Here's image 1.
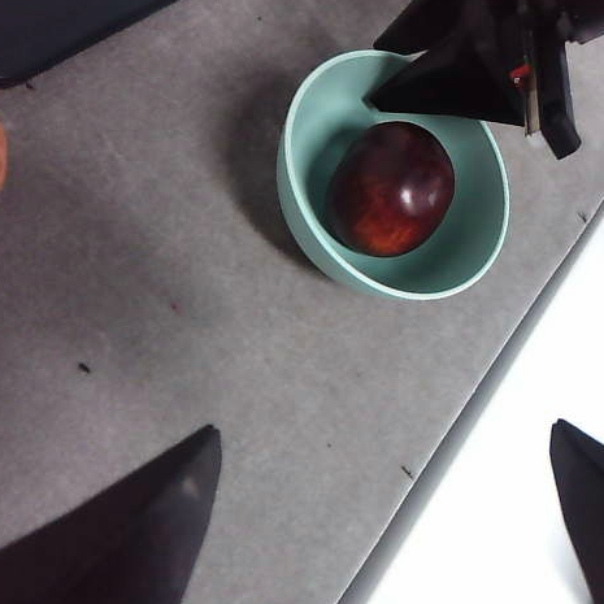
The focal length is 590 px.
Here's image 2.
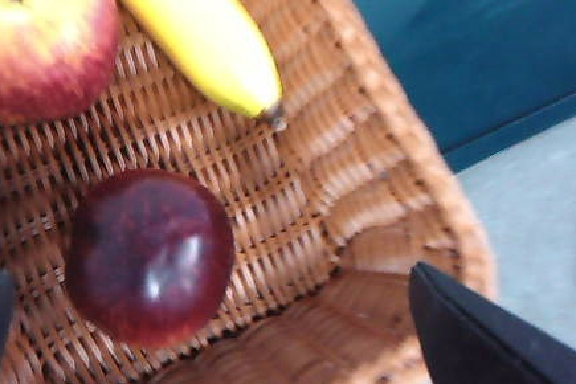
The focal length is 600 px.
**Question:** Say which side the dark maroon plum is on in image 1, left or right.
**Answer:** Right.

